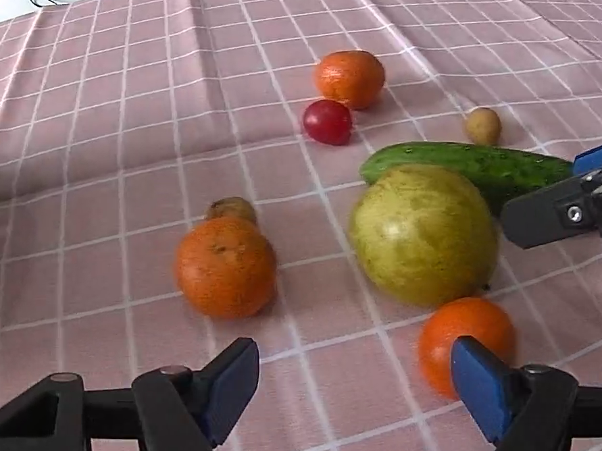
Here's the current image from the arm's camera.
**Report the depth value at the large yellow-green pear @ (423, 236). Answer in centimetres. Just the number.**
20.4

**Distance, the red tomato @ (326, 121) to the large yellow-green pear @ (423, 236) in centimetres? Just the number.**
13.3

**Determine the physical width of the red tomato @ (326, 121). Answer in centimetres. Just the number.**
3.3

